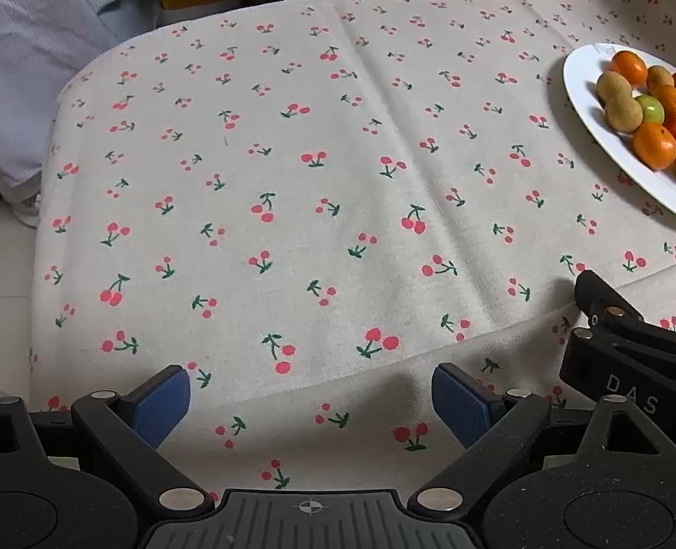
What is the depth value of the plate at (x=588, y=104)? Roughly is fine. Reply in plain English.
In this image, the depth of the plate at (x=588, y=104) is roughly 25 centimetres.

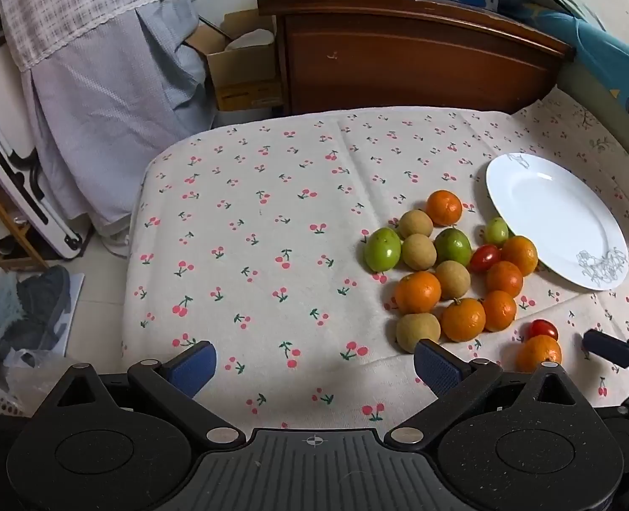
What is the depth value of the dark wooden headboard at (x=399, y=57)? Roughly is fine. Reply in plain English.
In this image, the depth of the dark wooden headboard at (x=399, y=57) is roughly 38 centimetres.

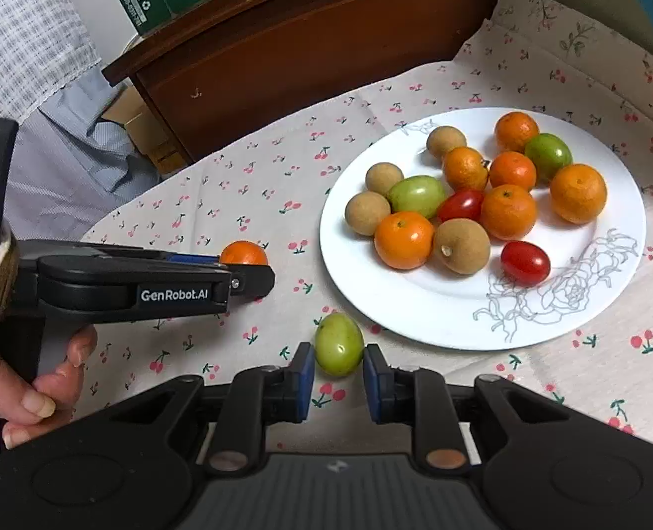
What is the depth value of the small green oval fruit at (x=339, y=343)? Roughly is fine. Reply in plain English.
In this image, the depth of the small green oval fruit at (x=339, y=343) is roughly 15 centimetres.

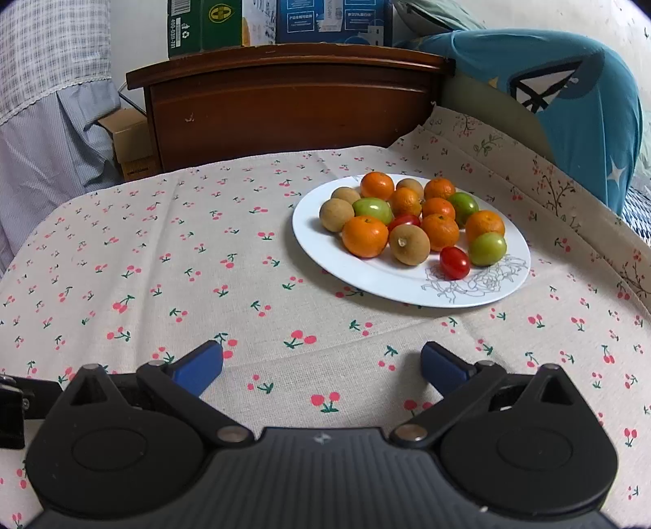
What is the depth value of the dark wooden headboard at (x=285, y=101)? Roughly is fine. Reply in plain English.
In this image, the depth of the dark wooden headboard at (x=285, y=101) is roughly 39 centimetres.

